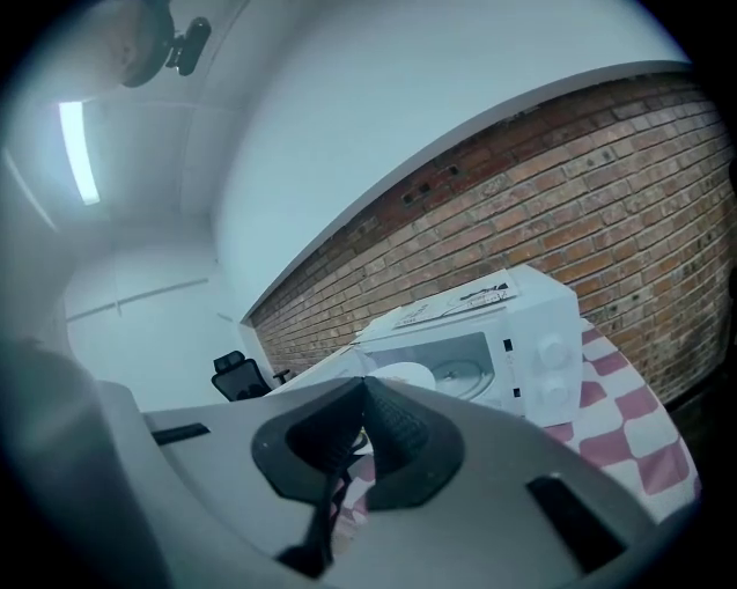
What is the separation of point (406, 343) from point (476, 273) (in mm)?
388

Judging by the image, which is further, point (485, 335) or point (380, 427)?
point (485, 335)

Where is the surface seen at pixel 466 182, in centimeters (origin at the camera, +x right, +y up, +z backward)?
(32.4, 36.8, -47.3)

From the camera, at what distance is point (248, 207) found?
1076 mm

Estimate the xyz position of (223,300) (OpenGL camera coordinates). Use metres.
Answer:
(-1.922, -0.082, -1.938)

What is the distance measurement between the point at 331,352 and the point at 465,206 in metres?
1.083

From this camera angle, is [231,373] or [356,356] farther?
[231,373]

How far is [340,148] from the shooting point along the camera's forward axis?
21.35 inches

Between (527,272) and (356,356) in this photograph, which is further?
(356,356)

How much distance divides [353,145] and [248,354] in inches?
96.82

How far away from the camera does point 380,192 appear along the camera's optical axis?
0.594 metres

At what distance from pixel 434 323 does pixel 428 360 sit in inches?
13.41

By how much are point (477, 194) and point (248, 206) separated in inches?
56.20

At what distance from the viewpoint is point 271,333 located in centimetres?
170.7

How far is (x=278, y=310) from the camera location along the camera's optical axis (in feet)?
4.744

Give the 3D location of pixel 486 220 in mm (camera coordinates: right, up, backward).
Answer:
(379, 237, -476)

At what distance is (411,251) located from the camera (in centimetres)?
65.2

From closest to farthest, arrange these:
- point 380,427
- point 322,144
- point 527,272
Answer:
point 380,427, point 527,272, point 322,144

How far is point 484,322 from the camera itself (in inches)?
9.59

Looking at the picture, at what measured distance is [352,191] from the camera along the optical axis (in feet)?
1.882

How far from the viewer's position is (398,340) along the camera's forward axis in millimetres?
347

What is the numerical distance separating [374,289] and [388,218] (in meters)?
0.320

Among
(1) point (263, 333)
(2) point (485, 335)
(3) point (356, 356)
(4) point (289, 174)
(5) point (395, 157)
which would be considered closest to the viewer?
(2) point (485, 335)
